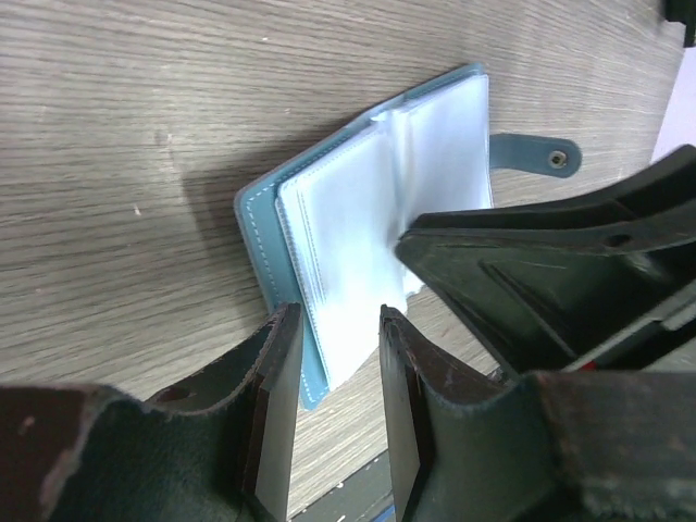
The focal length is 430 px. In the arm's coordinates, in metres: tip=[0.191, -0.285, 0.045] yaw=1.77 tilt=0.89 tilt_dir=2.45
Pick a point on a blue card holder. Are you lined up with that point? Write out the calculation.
Blue card holder: at (549, 157)
Going straight down, the gripper lands at: (310, 301)
Gap right in the picture ≈ 0.155 m
Gap up in the picture ≈ 0.042 m
Picture right, in the arm's axes = (cos(yaw), sin(yaw)) = (cos(1.77), sin(1.77)) = (-0.198, 0.980)
Picture up, in the arm's axes = (-sin(yaw), cos(yaw)) = (-0.980, -0.198)
Move = gap right × picture right + gap up × picture up = 0.155 × (-0.198, 0.980) + 0.042 × (-0.980, -0.198) = (-0.072, 0.144) m
Target = tip + move = (0.191, -0.285) + (-0.072, 0.144) = (0.119, -0.141) m
Distance to move = √((-0.072)² + 0.144²) = 0.161 m
Lined up (within 0.02 m)? 0.161 ≥ 0.02, so no
